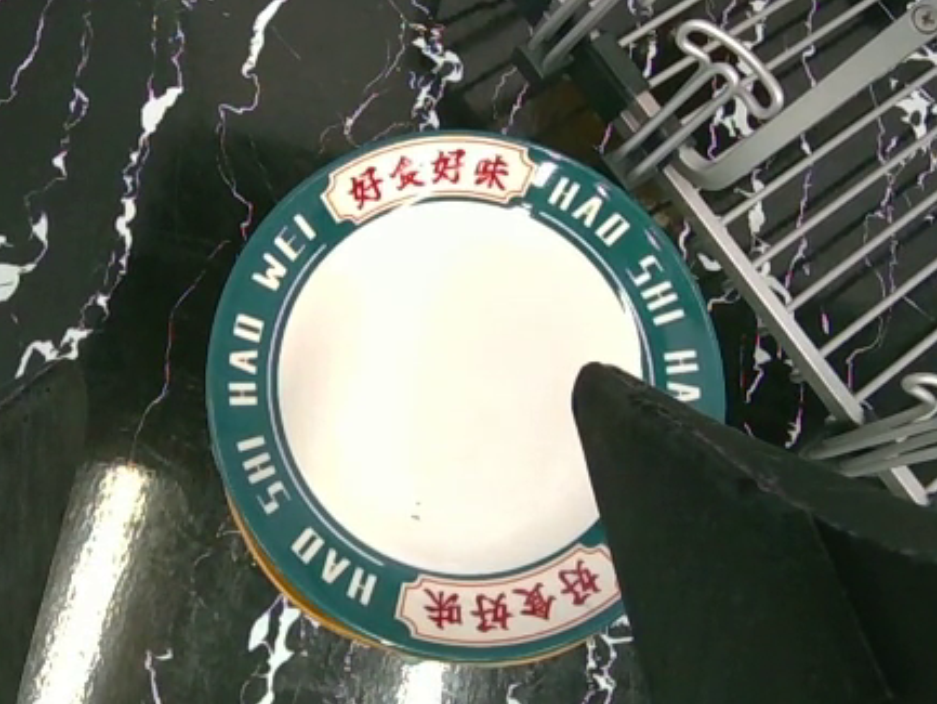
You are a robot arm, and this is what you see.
State whether the green plate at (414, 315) appears left or right of the gripper.
[A] right [B] left
A
Along the gripper's pointing direction, would the green plate lie beyond a 6.3 cm advance?
[A] Yes [B] No
A
